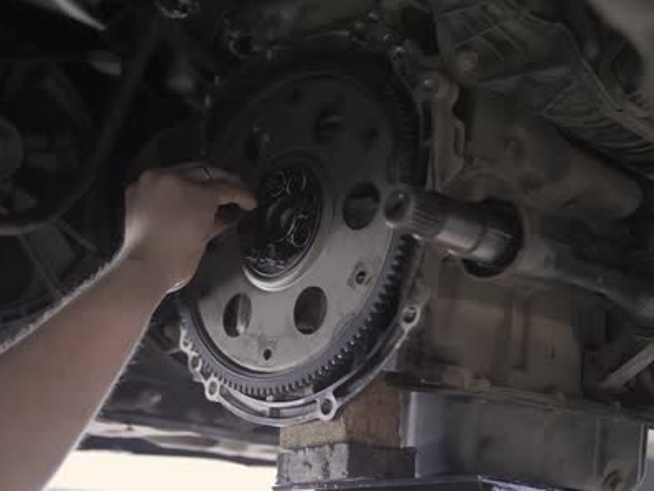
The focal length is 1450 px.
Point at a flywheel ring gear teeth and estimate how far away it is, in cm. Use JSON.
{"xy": [394, 252], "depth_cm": 115.1}
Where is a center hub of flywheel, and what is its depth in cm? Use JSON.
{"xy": [282, 221], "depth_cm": 125.4}
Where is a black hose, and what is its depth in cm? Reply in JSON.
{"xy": [73, 191], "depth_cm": 141.9}
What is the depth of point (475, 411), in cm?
119.5
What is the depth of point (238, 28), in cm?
135.5
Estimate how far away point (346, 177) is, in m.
1.211
